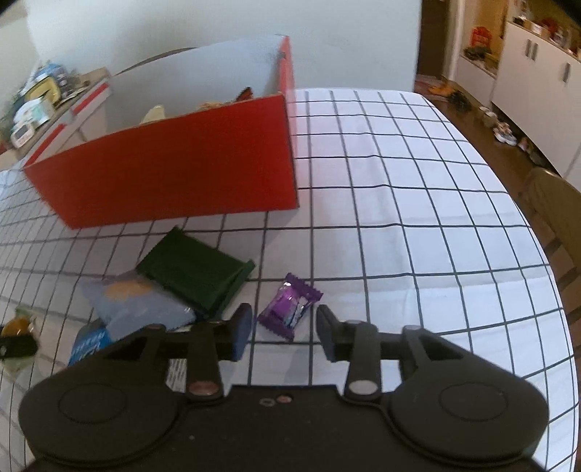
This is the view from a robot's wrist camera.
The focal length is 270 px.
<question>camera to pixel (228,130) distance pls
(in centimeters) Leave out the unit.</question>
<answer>15.9</answer>
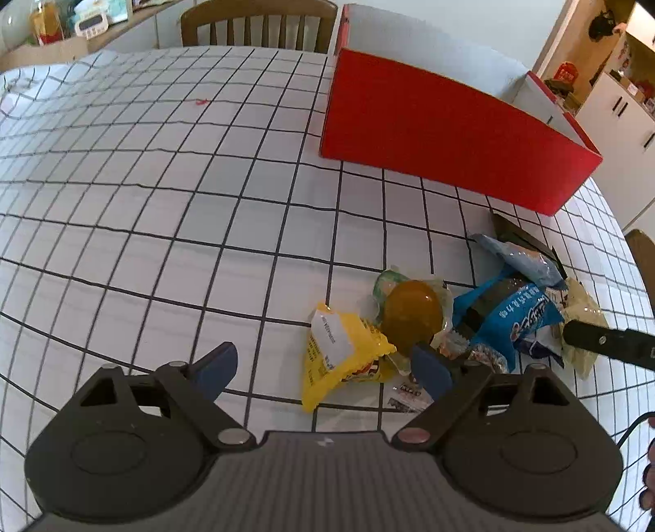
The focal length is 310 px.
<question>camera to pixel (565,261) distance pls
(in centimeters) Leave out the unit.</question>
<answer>25.9</answer>
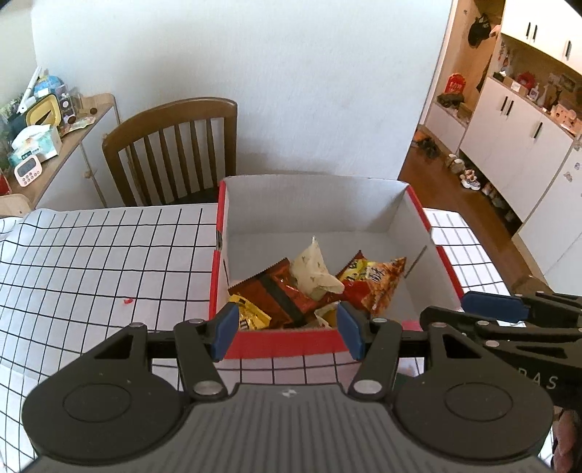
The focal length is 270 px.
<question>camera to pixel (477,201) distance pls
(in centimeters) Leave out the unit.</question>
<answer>190.8</answer>
